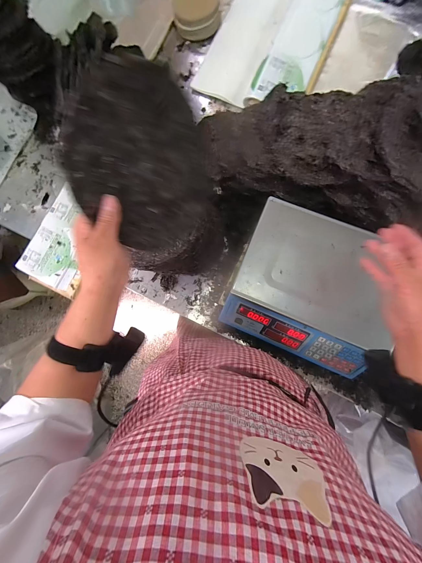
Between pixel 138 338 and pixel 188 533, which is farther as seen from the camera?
pixel 138 338

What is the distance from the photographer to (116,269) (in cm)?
26.2

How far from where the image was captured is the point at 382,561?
0.468 feet

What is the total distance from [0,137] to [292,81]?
0.96 metres

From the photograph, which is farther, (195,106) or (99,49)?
(195,106)

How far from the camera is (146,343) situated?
4.349 ft

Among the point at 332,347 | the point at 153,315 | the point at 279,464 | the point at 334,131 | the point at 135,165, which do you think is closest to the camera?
the point at 279,464

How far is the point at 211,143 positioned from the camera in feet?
2.09

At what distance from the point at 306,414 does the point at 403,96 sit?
550mm

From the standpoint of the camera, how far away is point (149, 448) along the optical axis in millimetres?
181

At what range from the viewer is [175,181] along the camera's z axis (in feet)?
0.99

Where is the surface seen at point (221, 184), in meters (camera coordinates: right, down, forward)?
(0.031, -0.283, 0.667)

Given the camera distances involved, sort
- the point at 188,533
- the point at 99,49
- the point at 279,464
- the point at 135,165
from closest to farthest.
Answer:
the point at 188,533
the point at 279,464
the point at 135,165
the point at 99,49

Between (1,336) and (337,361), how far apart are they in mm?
1929

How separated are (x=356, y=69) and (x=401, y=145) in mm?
528

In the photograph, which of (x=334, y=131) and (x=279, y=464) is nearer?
(x=279, y=464)

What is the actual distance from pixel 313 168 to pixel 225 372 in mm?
415

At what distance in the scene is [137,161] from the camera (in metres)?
0.26

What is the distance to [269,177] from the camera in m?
0.53

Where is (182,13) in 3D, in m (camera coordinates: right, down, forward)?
(-0.091, -0.870, 0.741)

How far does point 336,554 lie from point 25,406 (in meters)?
0.30

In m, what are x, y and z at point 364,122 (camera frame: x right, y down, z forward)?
(0.276, -0.287, 0.412)

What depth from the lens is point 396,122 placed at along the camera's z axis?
389 millimetres
